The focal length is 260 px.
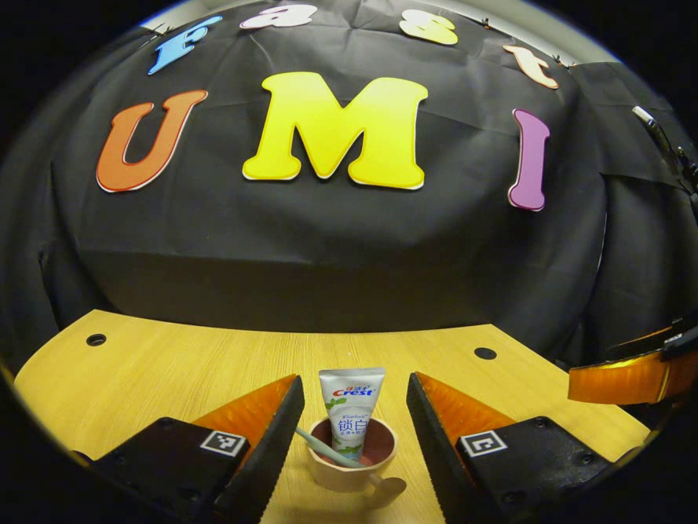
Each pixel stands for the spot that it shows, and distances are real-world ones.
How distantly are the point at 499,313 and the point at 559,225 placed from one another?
335 millimetres

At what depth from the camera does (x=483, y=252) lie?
489 mm

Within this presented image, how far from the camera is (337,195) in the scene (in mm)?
435

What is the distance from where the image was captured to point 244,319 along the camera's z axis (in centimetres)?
42.0

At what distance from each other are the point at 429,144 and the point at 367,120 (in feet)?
0.443

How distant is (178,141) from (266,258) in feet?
1.173

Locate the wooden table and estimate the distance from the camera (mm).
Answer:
(176,372), 258 mm

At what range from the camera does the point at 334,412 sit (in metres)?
0.143

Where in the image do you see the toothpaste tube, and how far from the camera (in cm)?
(350, 412), 14.3 cm

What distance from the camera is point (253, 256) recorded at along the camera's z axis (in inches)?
16.15

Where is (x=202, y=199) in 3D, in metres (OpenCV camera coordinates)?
(-0.274, -0.134, 0.396)

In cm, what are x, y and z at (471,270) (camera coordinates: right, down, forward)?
(26.6, 1.9, 49.3)

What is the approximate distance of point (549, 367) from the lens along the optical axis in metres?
0.320

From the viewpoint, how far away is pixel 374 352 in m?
0.397

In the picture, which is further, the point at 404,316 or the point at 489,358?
the point at 404,316

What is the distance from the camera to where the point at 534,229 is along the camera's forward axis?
492mm

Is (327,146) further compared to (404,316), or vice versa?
(404,316)

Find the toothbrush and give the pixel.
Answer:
(327, 449)

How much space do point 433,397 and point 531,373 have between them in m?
0.378
